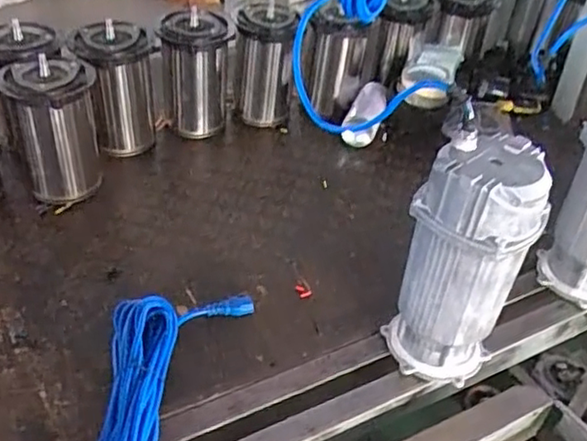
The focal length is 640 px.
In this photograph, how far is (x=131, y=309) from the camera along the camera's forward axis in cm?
79.5

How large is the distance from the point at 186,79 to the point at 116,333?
0.562 metres

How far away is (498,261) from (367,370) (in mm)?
240

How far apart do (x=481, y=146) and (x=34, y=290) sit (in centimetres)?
63.3

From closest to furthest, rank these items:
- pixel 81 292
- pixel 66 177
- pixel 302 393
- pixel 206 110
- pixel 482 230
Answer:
pixel 482 230
pixel 302 393
pixel 81 292
pixel 66 177
pixel 206 110

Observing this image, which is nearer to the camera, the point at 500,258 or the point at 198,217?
the point at 500,258

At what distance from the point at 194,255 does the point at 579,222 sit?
22.31 inches

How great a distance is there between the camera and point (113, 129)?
1174mm

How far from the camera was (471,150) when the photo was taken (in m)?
0.709

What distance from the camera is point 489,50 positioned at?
152.4 centimetres

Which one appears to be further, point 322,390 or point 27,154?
point 27,154

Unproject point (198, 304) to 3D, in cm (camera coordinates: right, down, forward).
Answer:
(-13.5, 11.9, 88.8)

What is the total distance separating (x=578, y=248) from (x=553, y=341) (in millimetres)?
140

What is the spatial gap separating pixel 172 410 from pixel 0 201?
52.0 cm

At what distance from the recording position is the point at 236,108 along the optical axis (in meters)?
1.295

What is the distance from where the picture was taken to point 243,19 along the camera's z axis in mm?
1180

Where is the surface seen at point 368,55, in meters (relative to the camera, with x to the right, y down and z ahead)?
(0.151, -0.335, 1.337)

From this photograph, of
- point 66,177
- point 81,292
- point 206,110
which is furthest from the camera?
point 206,110

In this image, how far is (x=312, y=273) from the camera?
97.5 centimetres

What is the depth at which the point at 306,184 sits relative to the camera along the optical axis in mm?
1229

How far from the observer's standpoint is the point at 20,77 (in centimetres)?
100.5

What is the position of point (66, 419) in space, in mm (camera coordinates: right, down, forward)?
(-265, 231, 724)

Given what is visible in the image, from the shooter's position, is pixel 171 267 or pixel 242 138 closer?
pixel 171 267
